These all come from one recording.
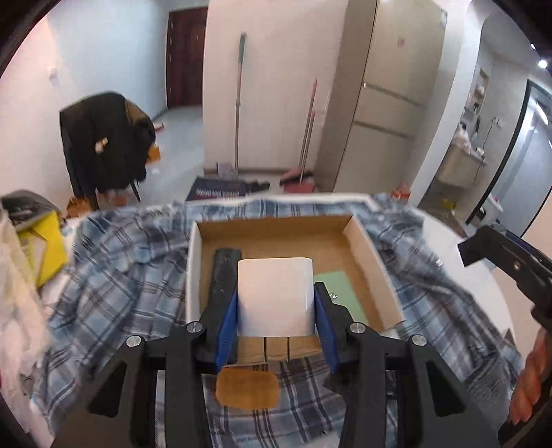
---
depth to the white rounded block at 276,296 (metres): 0.103
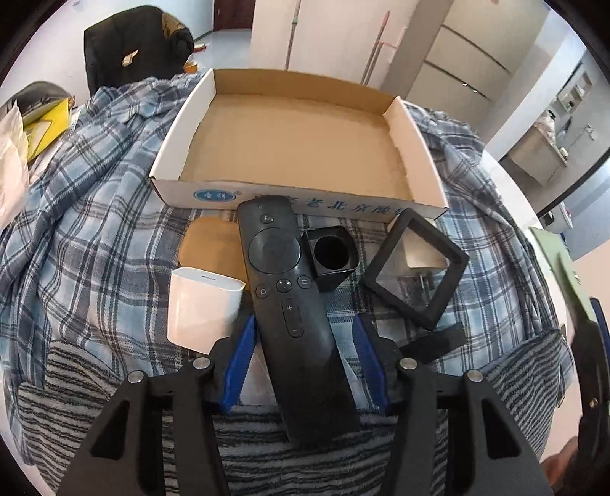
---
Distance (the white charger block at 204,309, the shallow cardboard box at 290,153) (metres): 0.167
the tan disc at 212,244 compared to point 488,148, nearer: tan disc at 212,244
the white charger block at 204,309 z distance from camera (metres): 0.117
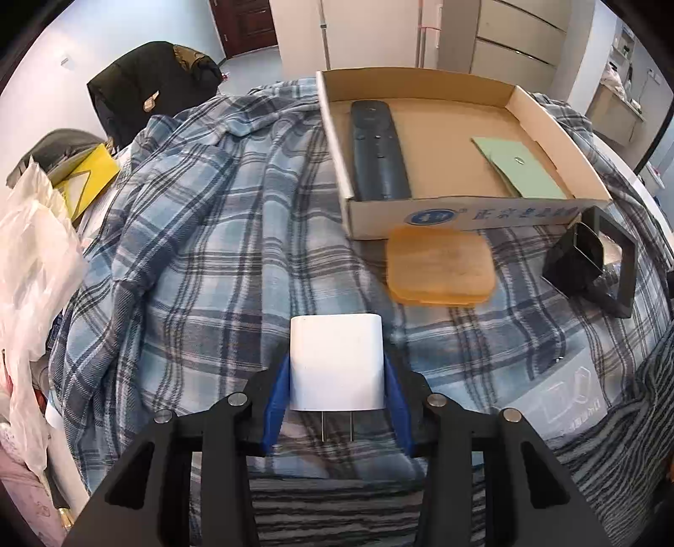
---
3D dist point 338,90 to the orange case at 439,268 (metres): 0.212
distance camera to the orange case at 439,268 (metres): 0.128
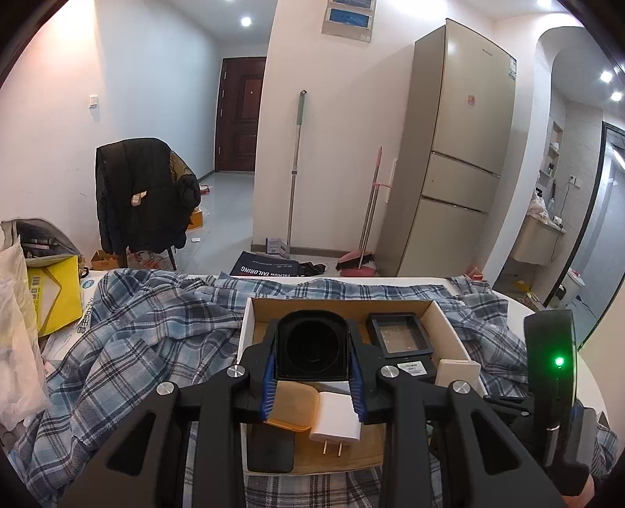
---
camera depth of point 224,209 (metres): 2.499
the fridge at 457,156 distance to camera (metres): 1.000
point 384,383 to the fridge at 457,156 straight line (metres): 1.328
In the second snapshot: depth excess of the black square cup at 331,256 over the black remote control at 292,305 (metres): 0.034
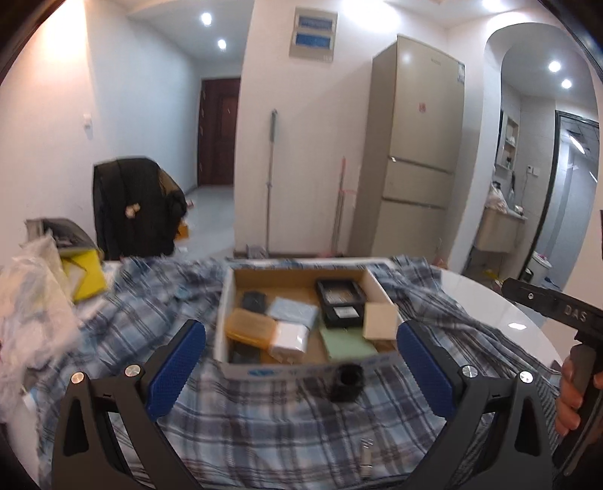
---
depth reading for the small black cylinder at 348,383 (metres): 0.222
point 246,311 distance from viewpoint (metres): 0.291
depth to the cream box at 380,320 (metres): 0.297
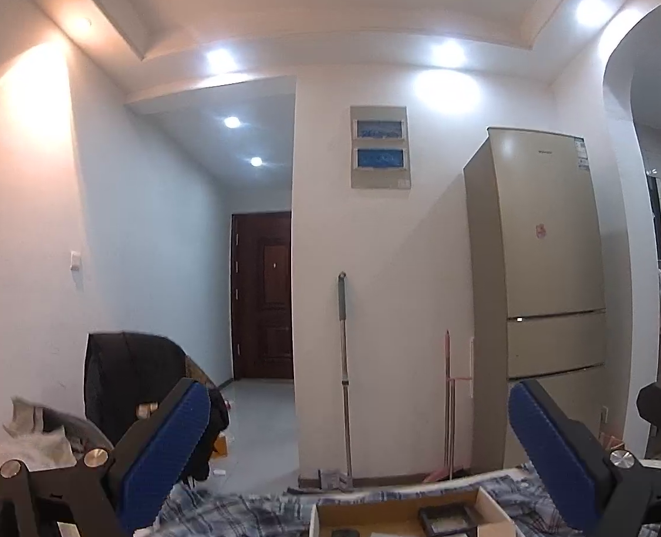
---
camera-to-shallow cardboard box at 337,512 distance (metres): 0.411
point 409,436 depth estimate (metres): 1.733
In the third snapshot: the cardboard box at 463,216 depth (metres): 0.136
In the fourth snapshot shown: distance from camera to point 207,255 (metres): 1.719
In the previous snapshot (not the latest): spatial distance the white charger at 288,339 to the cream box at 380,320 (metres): 0.127
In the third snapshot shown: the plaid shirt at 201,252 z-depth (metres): 0.161
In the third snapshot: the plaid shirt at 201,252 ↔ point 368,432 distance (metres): 0.152
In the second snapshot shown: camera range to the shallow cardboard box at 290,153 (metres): 0.214
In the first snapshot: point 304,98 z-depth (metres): 1.333
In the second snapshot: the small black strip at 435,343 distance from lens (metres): 0.133
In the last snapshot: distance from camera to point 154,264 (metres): 2.709
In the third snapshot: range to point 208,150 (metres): 0.182
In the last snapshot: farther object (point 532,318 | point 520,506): point 532,318
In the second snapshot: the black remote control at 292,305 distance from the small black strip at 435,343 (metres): 0.101
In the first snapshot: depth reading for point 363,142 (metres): 1.167
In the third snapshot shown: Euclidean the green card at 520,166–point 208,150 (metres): 0.275
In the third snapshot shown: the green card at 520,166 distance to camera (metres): 0.170
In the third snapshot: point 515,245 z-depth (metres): 0.149
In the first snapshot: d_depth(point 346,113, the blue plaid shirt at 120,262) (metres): 0.896
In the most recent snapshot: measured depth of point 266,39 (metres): 1.737
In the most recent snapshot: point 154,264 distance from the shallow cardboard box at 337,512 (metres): 2.742
